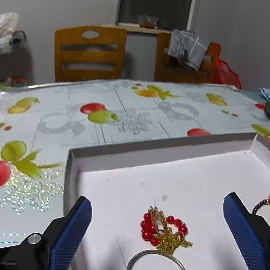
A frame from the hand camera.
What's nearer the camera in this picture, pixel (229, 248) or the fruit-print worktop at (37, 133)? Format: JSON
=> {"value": "pixel (229, 248)"}
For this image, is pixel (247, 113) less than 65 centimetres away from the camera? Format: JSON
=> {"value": true}
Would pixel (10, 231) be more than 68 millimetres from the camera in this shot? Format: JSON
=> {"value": true}
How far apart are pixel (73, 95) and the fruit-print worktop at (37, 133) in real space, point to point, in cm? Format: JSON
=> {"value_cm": 16.9}
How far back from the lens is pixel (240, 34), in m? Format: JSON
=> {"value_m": 1.172}
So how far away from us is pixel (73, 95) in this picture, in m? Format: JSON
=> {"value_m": 0.440}
